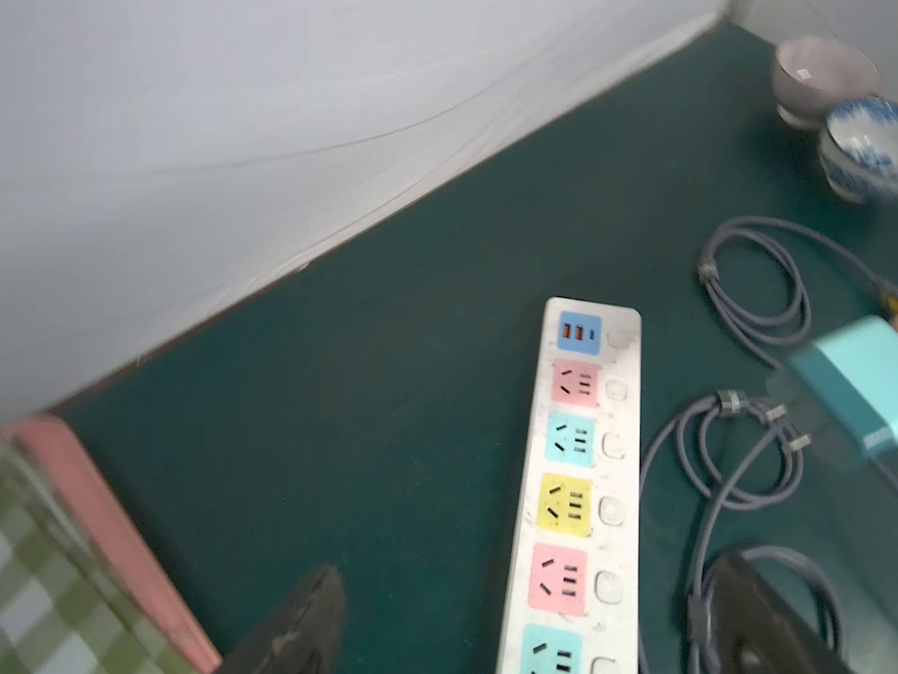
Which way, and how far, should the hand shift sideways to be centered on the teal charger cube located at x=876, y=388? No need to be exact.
Maybe 14 cm to the right.
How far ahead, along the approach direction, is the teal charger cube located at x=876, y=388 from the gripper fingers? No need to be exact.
About 8 cm.
